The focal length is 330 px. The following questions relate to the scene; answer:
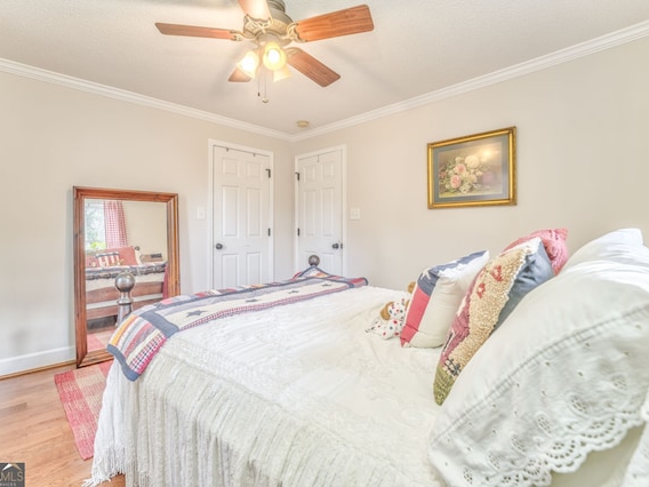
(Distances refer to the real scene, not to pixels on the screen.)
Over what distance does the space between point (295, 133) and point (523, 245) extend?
3.75 metres

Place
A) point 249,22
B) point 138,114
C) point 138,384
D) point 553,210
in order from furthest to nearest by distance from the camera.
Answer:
point 138,114, point 553,210, point 249,22, point 138,384

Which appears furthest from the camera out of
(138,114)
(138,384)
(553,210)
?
(138,114)

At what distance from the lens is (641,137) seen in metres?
2.17

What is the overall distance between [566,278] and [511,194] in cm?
239

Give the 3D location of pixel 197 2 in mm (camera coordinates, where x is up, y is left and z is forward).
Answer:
(1350, 717, 1811)

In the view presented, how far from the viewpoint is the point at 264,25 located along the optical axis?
5.45 ft

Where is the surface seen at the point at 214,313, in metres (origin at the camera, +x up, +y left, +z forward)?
(-0.33, 0.52, 1.52)

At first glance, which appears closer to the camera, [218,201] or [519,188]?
[519,188]

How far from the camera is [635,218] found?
7.21 ft

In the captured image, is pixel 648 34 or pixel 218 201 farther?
pixel 218 201

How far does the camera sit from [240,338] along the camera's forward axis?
126 centimetres

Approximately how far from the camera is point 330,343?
123 centimetres

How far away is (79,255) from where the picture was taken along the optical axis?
275 cm

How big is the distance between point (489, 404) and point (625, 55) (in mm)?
2837

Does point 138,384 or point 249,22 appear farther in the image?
point 249,22

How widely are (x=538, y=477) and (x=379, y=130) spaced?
343cm

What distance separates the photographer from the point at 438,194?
3087 millimetres

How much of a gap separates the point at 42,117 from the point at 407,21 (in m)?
2.90

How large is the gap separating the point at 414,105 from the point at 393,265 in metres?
1.61

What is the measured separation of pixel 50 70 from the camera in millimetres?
2570

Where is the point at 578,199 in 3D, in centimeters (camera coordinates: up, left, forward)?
(32, -185, 241)

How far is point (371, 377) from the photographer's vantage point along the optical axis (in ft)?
3.17
